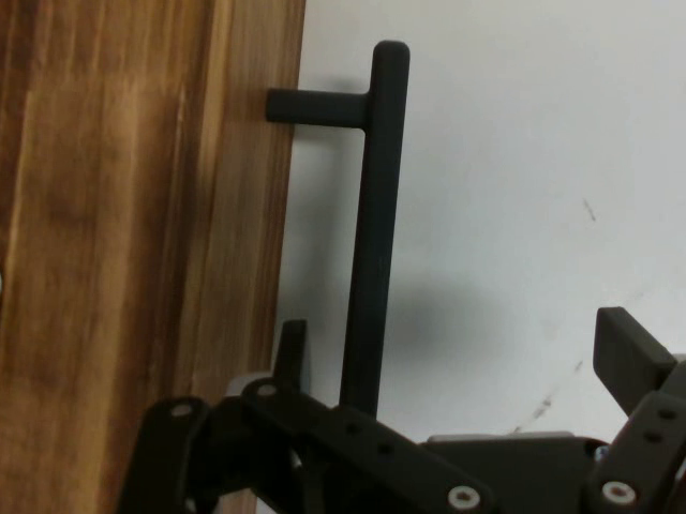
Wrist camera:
Prompt: Give a pixel on a handle, and its distance along the optical axis in cm.
Response: (370, 268), 24.8 cm

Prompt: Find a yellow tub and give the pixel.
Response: There isn't a yellow tub in this view.

Prompt: What's the depth to the spot at pixel (516, 413)?
Response: 29.7 cm

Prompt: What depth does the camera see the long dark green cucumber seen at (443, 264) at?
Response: I can't tell, because I don't see any long dark green cucumber.

